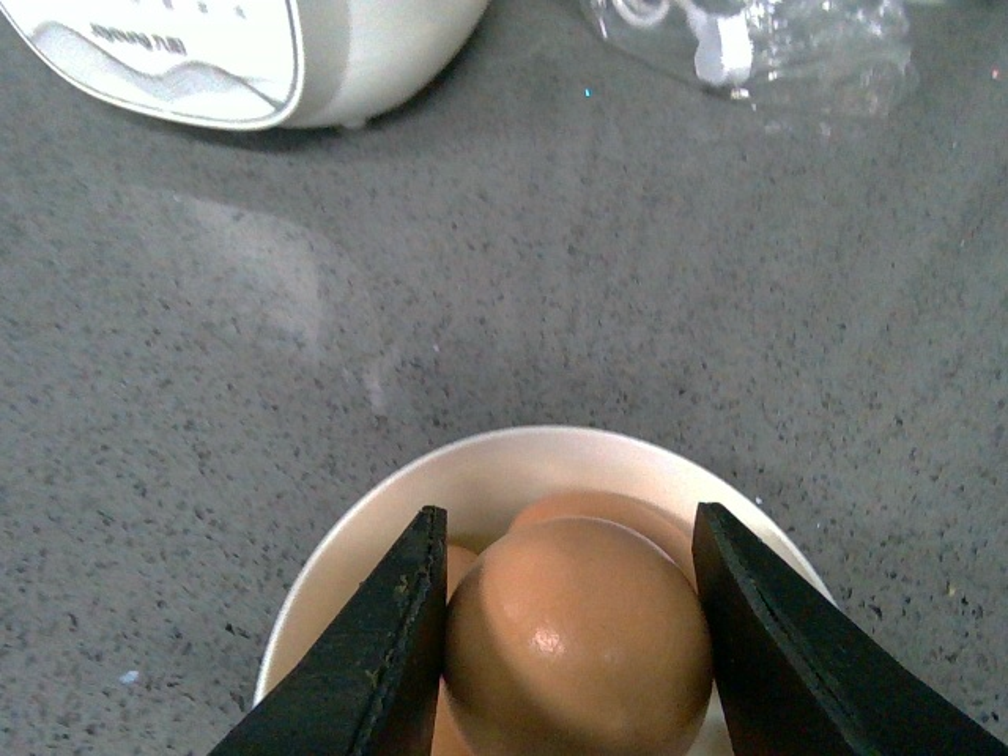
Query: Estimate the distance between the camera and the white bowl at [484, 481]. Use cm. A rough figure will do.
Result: 15
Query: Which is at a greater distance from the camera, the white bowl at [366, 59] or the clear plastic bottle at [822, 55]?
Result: clear plastic bottle
